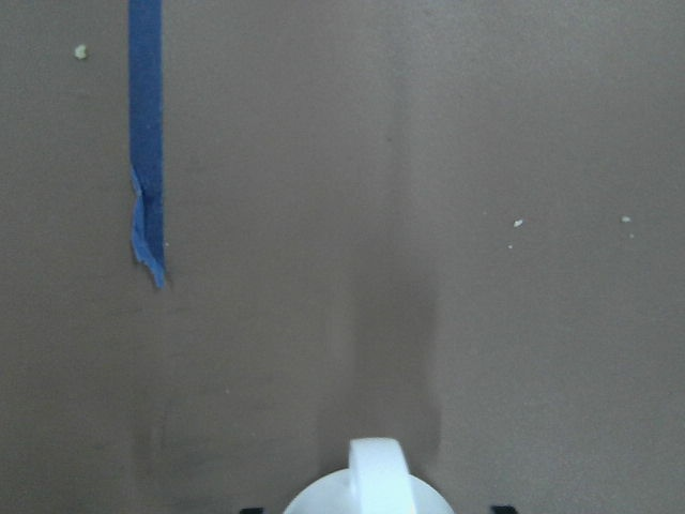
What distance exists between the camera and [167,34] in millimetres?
151

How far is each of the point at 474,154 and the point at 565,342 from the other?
71mm

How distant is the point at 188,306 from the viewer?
16.0cm

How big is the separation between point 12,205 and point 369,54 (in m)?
0.120

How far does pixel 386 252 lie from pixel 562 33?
8.9 centimetres

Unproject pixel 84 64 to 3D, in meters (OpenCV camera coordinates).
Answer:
(-0.078, -0.059, 0.150)

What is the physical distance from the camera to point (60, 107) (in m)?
0.150

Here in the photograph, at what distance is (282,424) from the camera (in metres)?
0.166

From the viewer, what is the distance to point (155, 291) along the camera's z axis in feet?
0.520

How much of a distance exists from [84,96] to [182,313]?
7.2 centimetres

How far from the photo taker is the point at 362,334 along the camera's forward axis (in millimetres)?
164

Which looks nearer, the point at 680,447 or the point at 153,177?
the point at 153,177

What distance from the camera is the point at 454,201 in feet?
0.527

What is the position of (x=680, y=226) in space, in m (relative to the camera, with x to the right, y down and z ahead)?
(0.113, -0.011, 0.166)

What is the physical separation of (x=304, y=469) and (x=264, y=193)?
3.69 inches

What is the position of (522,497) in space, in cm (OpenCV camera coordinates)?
(6.4, 8.4, 17.5)

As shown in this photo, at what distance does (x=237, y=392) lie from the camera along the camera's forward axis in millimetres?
164

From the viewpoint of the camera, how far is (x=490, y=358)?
6.64 inches

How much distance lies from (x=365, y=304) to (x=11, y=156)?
11.9cm

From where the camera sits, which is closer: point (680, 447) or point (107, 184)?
point (107, 184)
